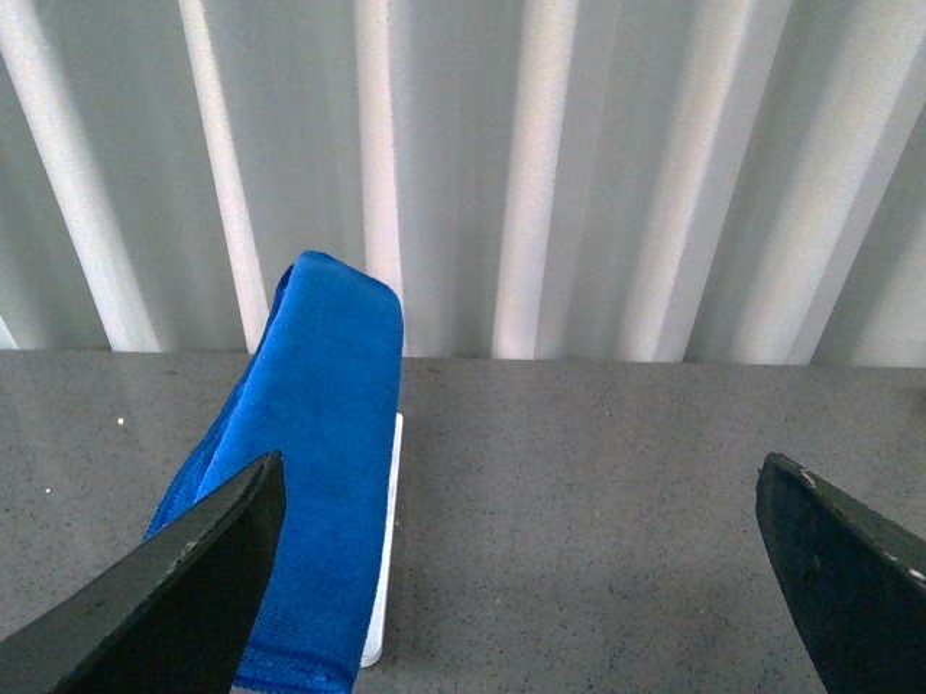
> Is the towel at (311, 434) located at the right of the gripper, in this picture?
no
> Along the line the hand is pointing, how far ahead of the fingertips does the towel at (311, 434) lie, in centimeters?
about 16.9 cm
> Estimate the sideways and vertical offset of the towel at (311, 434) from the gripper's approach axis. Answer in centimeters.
left by 9.0 cm and down by 12.1 cm
